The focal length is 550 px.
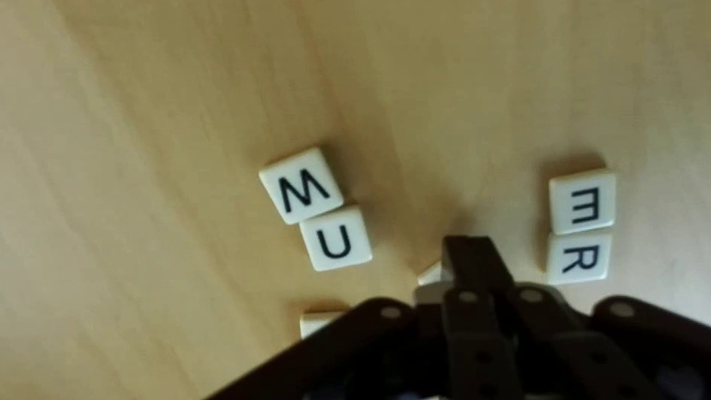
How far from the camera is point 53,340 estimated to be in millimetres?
185

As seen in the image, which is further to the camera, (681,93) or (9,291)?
(9,291)

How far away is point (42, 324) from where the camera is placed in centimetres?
18.2

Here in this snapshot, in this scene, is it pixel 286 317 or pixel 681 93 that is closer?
pixel 681 93

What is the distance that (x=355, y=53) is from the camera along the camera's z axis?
0.470 ft

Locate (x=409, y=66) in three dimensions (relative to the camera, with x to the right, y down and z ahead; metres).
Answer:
(0.014, -0.035, 0.145)

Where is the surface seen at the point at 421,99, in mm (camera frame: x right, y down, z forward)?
(18, -27, 149)

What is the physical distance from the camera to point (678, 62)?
146mm

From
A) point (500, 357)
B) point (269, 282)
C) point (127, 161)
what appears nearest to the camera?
point (500, 357)

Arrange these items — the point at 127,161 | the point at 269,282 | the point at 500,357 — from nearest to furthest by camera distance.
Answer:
the point at 500,357, the point at 127,161, the point at 269,282

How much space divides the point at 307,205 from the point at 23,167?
0.079 m

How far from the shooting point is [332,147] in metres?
0.155

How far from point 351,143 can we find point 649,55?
83 millimetres

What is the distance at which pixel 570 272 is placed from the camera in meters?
0.173

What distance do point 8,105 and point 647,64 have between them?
0.169 m

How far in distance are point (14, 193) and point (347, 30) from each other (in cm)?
10.5

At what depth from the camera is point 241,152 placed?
15.5 cm

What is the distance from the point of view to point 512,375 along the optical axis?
0.092 m

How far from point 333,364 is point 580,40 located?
103mm

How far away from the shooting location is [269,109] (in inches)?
5.90

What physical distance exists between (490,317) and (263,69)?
3.29 inches

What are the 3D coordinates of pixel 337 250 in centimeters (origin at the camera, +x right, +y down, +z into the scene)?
(-0.5, 1.5, 16.7)
